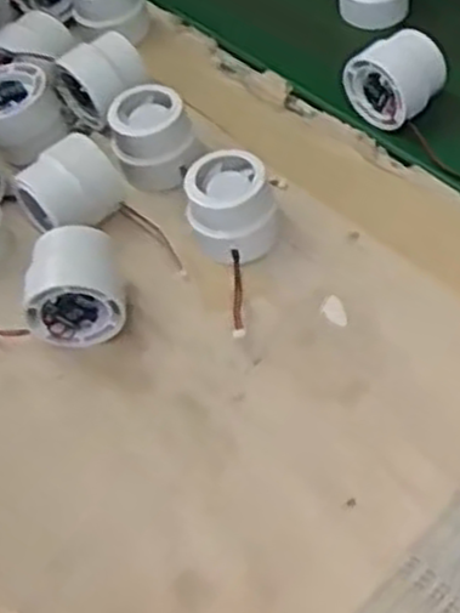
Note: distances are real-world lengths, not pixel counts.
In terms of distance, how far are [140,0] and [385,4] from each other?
0.186 metres

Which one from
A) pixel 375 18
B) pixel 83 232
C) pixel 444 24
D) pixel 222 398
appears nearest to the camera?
pixel 222 398

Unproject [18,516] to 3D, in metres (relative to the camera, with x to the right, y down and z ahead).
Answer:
(-0.104, 0.104, 0.486)

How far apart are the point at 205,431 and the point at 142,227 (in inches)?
5.97

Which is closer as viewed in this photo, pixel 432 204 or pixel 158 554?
pixel 158 554

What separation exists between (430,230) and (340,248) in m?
0.056

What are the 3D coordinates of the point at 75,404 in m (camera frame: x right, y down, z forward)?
(-0.082, 0.053, 0.522)

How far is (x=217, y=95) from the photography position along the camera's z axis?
0.679 m

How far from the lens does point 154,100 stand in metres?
0.609

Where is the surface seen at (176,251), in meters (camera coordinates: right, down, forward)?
(-0.032, -0.033, 0.568)

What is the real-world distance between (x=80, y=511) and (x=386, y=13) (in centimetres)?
43.8

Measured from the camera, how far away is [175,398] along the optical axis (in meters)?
0.508

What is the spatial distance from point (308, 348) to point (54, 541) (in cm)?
16.6

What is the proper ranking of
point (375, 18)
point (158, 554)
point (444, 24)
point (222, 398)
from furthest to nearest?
point (444, 24) → point (375, 18) → point (222, 398) → point (158, 554)

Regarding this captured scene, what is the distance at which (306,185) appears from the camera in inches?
23.51

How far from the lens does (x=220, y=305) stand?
0.547 meters

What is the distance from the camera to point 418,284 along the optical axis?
1.771 ft

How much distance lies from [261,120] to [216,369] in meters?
0.212

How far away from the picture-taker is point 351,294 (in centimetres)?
54.5

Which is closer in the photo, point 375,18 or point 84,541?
point 84,541

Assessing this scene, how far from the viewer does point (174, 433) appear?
0.495m

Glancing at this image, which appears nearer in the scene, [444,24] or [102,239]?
[102,239]

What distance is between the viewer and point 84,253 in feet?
1.799
